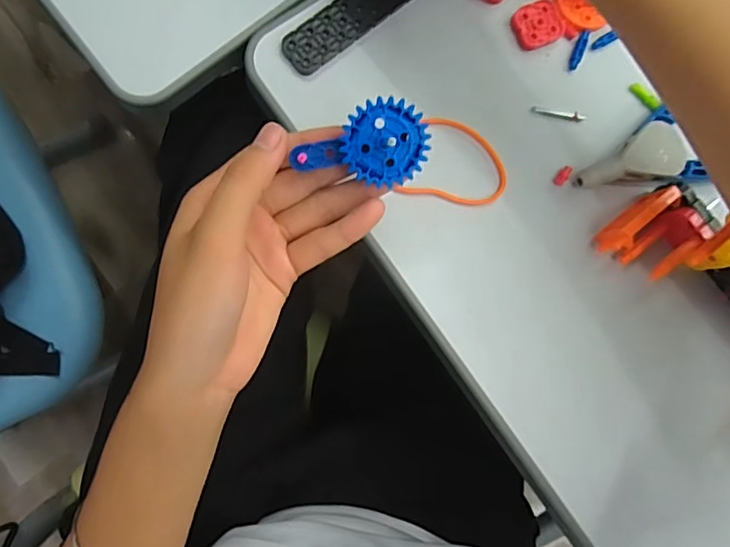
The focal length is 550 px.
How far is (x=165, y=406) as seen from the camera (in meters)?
0.235

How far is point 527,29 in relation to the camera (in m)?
0.326

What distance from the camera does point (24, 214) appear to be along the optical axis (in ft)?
1.759

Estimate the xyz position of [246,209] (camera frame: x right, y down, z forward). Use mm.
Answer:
(-52, -28, 233)

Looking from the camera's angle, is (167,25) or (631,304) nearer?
(167,25)

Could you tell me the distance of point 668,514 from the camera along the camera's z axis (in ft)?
1.065

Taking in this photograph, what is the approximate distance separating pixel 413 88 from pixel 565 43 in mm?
93

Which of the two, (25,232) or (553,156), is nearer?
(553,156)

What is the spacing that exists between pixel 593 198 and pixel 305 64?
0.595 feet

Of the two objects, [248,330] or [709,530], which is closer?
[248,330]

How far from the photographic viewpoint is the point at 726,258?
311 millimetres

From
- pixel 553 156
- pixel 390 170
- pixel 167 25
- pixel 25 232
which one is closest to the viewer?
pixel 390 170

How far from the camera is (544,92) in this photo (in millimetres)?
331

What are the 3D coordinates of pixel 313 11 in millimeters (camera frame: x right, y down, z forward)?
(-30, -149, 305)

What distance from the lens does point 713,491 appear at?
0.333m

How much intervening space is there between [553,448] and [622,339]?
0.072 meters

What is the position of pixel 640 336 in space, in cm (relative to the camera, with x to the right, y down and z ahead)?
(15.1, 3.5, 32.9)

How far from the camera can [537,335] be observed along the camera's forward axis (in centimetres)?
32.4

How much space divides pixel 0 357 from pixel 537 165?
53.0 centimetres

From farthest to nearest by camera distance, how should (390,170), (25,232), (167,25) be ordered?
(25,232), (167,25), (390,170)

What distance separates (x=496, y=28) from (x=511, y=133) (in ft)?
0.207

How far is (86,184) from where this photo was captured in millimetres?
892

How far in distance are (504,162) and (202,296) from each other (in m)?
0.193
